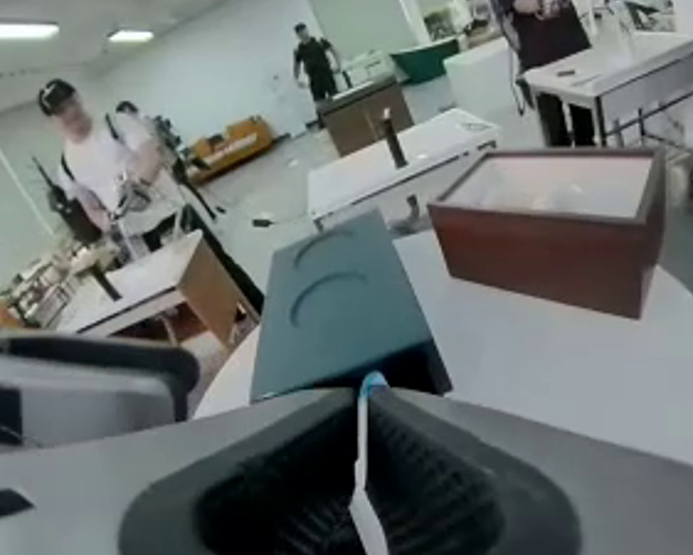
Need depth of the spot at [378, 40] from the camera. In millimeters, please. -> The estimated depth of the spot at [378, 40] from the camera is 5189 millimeters.
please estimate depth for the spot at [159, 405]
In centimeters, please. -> The estimated depth of the spot at [159, 405] from the camera is 12.6 centimeters.
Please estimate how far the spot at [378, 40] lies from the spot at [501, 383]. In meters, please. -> The spot at [378, 40] and the spot at [501, 383] sit about 6.221 meters from each other.
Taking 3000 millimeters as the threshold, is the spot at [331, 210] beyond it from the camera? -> no
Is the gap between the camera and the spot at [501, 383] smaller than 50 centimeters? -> yes
